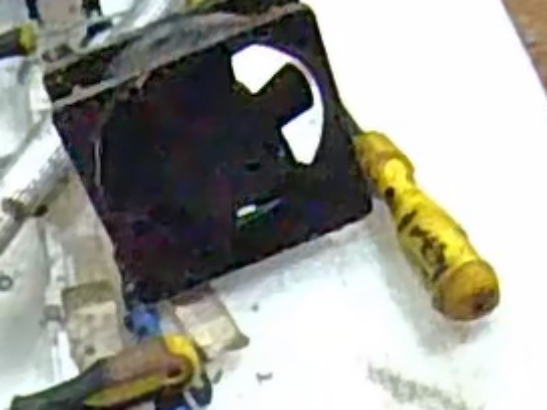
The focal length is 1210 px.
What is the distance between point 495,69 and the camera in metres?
0.624

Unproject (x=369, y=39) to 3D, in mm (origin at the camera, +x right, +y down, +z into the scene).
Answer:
(50, -87, 652)

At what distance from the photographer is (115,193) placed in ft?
1.792

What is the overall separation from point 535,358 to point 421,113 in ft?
0.490

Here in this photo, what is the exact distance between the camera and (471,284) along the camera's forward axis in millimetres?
517

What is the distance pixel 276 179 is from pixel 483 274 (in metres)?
0.108

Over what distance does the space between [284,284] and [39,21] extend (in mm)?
227

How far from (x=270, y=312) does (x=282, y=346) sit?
19 millimetres

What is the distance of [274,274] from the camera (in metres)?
0.578

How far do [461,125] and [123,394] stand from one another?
220 mm

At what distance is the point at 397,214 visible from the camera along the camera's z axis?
1.841 ft

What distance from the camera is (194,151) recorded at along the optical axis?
0.552 metres

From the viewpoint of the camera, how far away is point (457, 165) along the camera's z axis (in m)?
0.591

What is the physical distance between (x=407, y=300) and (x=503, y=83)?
0.437ft

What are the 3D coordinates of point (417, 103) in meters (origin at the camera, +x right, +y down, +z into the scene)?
(0.072, -0.051, 0.620)

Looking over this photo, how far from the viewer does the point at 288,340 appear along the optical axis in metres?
0.553

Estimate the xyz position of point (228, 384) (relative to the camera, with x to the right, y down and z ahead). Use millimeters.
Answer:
(-21, 82, 546)

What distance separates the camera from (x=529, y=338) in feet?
1.737
